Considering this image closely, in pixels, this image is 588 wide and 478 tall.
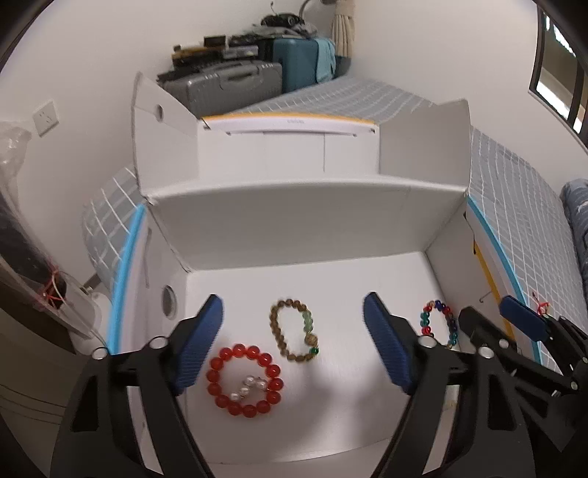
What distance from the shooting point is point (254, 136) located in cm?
36.1

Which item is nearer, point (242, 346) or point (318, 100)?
point (242, 346)

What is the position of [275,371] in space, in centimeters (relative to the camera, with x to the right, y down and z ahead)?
(-1.6, 12.3, 18.7)

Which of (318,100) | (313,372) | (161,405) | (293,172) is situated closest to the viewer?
(161,405)

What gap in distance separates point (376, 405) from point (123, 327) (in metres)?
0.230

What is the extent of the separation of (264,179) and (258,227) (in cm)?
5.0

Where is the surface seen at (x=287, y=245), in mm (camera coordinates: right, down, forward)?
(-5, 5, 236)

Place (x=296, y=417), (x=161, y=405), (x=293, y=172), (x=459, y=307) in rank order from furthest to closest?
1. (x=293, y=172)
2. (x=459, y=307)
3. (x=296, y=417)
4. (x=161, y=405)

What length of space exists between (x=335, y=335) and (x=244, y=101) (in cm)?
78.1

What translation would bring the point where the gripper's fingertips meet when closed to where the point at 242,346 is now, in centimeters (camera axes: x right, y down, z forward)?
(-4.8, 6.6, 6.8)

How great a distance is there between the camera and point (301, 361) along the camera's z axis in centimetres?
20.1

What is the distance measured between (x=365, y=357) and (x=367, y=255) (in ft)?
0.422

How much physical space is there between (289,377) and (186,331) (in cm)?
15.4

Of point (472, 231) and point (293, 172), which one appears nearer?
point (472, 231)

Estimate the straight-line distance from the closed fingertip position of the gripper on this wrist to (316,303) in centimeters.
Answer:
11.9

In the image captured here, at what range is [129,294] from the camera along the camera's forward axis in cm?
11.7

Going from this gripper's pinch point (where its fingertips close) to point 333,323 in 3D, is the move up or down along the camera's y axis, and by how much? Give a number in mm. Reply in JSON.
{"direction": "down", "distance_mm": 53}

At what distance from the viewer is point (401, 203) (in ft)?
0.677

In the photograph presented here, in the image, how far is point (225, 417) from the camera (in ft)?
0.524

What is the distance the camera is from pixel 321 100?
71.3cm

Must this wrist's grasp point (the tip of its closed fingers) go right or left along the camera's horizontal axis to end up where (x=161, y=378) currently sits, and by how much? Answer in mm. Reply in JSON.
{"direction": "left", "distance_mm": 40}

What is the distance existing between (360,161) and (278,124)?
171 mm

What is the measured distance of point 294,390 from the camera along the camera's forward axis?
183mm

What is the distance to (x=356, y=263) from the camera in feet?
0.906

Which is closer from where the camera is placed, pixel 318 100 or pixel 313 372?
pixel 313 372

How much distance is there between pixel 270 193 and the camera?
17.6 centimetres

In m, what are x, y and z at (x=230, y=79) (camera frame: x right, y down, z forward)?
(-0.207, -0.536, 0.588)
